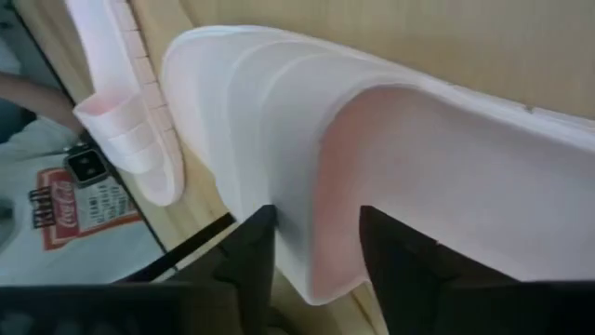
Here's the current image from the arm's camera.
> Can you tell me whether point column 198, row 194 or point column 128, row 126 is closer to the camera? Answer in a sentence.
That's point column 128, row 126.
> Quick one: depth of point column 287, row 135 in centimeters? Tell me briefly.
9.3 centimeters, roughly.
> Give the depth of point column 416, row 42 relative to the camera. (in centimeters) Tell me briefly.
About 15.3 centimeters.
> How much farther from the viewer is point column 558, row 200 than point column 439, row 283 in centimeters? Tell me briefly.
Close to 5.9 centimeters.
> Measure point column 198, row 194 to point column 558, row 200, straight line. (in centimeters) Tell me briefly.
Just about 30.7 centimeters.
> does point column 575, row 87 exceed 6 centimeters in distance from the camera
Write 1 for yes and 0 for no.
1
